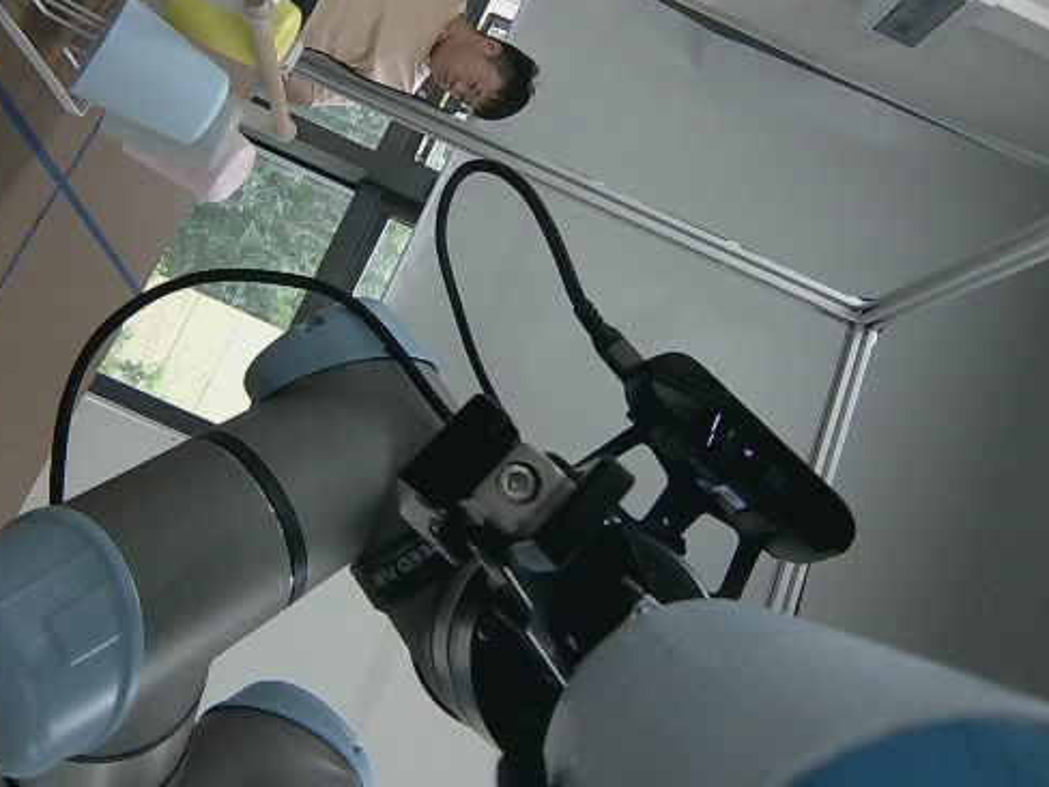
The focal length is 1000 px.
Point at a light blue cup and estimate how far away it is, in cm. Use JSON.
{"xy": [147, 76], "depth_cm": 63.8}
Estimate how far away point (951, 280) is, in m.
1.183
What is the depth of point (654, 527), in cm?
35.7
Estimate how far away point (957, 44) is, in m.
2.676
